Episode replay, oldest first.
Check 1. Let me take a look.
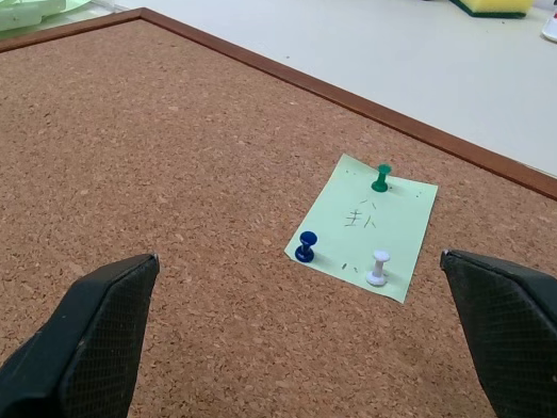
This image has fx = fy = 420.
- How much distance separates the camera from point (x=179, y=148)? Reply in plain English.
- It's roughly 8.7 inches from the lens.
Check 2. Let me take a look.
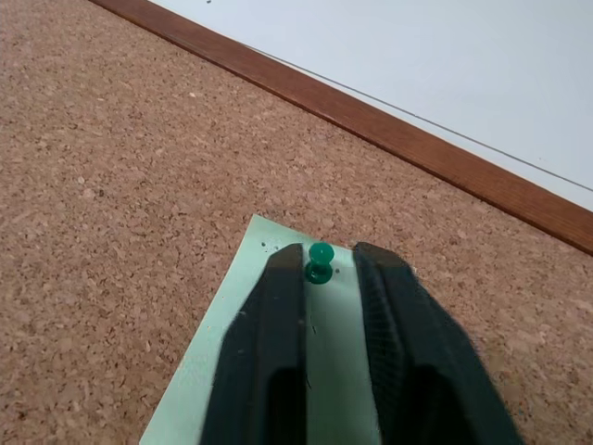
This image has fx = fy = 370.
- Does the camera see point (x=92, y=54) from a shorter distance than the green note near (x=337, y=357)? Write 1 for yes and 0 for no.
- 0
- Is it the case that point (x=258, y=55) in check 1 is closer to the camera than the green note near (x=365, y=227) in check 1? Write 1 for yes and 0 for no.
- 0
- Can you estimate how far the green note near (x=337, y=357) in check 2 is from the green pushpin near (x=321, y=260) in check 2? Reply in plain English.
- It's about 1.0 inches.
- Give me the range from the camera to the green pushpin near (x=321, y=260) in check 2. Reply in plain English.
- The green pushpin near (x=321, y=260) in check 2 sits about 3.9 inches away.
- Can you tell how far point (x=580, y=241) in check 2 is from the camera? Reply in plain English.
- Point (x=580, y=241) in check 2 sits about 4.7 inches away.
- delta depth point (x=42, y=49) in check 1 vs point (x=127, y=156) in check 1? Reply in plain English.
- It's 3.6 inches farther away.
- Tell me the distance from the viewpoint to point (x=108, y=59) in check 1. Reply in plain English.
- Roughly 11.8 inches from the viewpoint.
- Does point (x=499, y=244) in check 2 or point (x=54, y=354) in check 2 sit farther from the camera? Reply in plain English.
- My answer is point (x=499, y=244) in check 2.
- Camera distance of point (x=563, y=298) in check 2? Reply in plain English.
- Roughly 4.2 inches.
